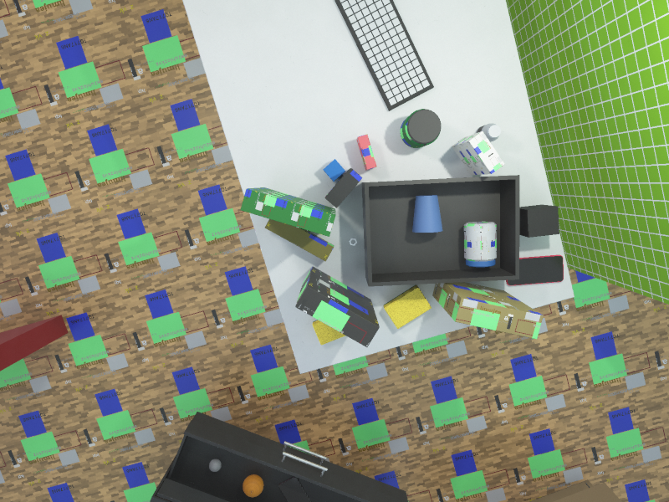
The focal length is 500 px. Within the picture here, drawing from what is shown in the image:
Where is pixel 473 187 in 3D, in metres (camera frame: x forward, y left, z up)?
(1.341, -0.374, 0.170)

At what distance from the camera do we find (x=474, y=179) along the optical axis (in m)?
1.222

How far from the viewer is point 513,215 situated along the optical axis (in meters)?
1.251

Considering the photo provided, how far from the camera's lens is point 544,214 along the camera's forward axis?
49.38 inches

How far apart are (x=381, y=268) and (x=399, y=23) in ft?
2.087

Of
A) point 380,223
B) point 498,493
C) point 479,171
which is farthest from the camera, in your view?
point 498,493

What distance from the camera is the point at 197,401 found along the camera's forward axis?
2065 mm

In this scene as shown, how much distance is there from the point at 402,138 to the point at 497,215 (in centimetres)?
33.2

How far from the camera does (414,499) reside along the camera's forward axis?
6.974 feet

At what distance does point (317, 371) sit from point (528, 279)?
39.28 inches

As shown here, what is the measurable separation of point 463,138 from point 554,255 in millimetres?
409

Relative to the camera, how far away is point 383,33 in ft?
4.188

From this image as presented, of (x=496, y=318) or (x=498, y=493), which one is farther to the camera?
(x=498, y=493)

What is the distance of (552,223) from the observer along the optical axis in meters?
1.257

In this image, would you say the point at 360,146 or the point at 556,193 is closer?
the point at 360,146

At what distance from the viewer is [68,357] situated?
2040mm

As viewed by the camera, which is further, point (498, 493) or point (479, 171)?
point (498, 493)

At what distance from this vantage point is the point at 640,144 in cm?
112.3

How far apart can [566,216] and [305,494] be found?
51.80 inches

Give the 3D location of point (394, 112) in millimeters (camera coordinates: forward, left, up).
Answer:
(1317, -158, 365)

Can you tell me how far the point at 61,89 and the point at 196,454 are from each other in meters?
1.453

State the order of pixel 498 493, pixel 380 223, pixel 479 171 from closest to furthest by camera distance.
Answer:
1. pixel 479 171
2. pixel 380 223
3. pixel 498 493

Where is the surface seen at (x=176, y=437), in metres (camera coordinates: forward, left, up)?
(2.087, 0.662, -0.778)
